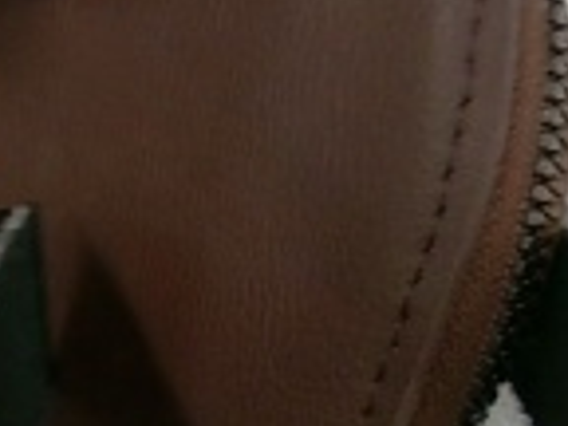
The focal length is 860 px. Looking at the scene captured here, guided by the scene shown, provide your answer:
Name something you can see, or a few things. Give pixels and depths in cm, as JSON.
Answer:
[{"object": "pouch", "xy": [246, 238], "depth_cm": 8.4}]

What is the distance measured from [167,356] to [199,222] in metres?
0.014

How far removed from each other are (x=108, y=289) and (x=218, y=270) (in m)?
0.016

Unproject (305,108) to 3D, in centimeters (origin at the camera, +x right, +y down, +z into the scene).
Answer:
(0.2, -1.0, 8.3)

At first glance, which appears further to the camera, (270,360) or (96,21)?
(96,21)

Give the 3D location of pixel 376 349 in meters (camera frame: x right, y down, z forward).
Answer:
(0.008, 0.012, 0.072)

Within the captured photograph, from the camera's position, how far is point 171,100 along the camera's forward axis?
9.4 cm

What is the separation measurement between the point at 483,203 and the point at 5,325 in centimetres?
4.4

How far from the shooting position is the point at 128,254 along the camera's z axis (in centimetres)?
9.4

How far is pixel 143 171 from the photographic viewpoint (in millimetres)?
94

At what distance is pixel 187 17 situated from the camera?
96 mm

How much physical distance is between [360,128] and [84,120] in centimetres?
3.9

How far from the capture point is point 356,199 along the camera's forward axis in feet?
0.253

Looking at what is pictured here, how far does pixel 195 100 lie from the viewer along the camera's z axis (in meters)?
0.092

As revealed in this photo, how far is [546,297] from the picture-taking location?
87mm

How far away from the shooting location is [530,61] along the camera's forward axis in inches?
2.96
